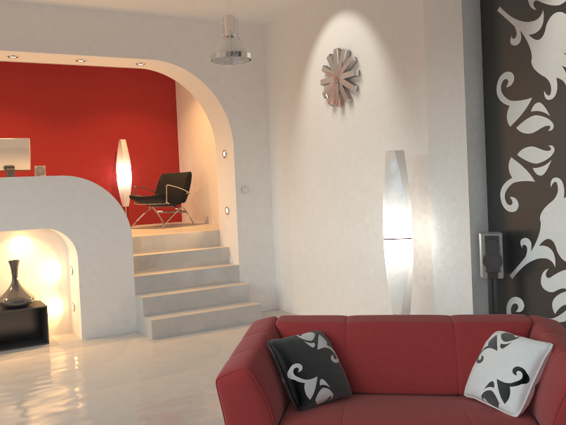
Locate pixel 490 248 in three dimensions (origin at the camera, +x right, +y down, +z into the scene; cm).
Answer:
(150, 26, 458)

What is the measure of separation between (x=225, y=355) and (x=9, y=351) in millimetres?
2240

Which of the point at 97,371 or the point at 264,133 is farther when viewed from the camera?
the point at 264,133

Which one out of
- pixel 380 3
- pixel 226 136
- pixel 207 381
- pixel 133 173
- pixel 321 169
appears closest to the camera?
pixel 207 381

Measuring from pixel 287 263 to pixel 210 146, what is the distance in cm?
257

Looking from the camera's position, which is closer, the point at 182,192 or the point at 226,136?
the point at 226,136

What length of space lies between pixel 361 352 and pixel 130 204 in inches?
275

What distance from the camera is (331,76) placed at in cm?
640

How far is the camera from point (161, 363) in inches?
217

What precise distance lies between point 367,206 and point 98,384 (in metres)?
2.96

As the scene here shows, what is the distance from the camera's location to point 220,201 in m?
7.81

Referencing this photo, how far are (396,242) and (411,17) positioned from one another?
1.98m

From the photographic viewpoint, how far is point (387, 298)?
596 centimetres

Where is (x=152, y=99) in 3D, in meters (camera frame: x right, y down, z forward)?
(-2.12, -1.83, 9.98)

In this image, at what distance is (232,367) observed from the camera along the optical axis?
9.93ft

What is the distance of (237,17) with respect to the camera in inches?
282

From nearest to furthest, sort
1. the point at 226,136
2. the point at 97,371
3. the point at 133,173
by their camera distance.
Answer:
the point at 97,371, the point at 226,136, the point at 133,173

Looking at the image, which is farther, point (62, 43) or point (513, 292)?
point (62, 43)

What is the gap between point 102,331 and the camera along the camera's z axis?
6.63m

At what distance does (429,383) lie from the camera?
343 cm

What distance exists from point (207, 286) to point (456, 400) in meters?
4.30

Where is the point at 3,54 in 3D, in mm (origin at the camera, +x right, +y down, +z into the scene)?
(-2857, -1617, 6236)

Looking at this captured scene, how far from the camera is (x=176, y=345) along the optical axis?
242 inches
